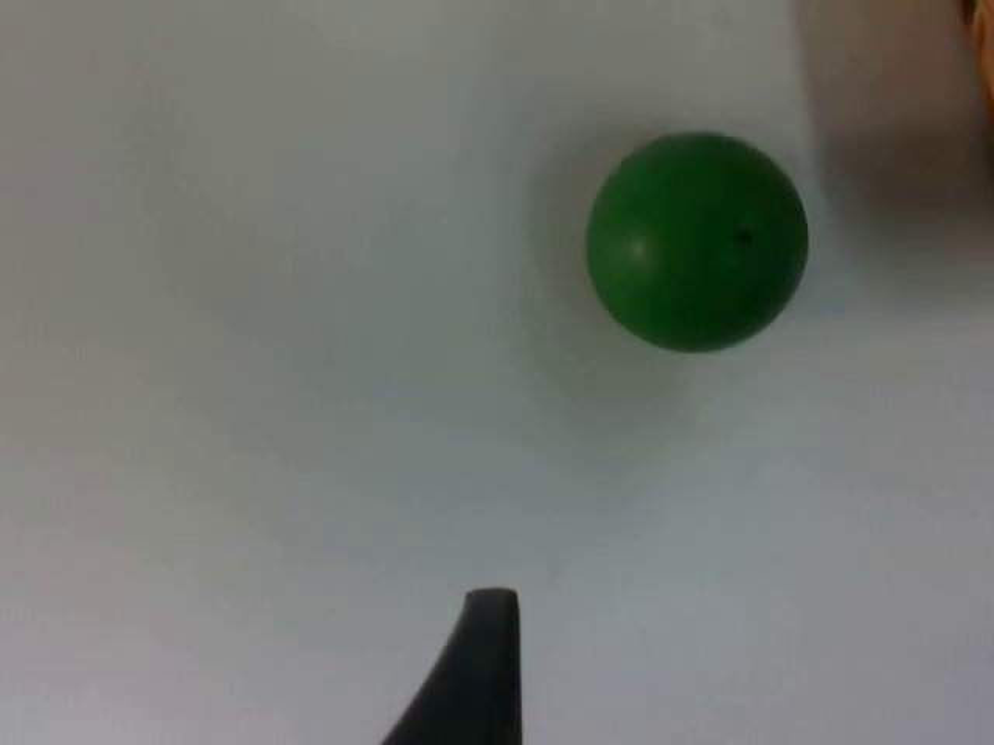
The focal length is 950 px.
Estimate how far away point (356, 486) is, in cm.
21.4
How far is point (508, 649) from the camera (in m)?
0.10
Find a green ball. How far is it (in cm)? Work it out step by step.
Position in the image: (699, 241)
Endpoints: (584, 242), (808, 242)
Size in the image = 808 - 584 = 224 px
Actual size ≈ 4.3 cm
Depth = focal length · actual size / size in the image = 950 · 4.3 / 224 = 18.2 cm
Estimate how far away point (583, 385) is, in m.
0.22
